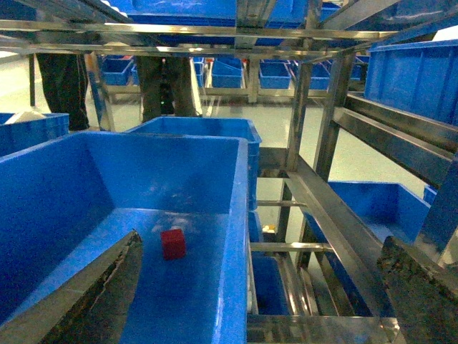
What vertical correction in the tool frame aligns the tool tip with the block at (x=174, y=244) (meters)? Down: 0.256 meters
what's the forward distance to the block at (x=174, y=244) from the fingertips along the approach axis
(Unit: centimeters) 27.5 centimeters
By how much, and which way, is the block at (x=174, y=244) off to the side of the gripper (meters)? Left: 0.114 meters
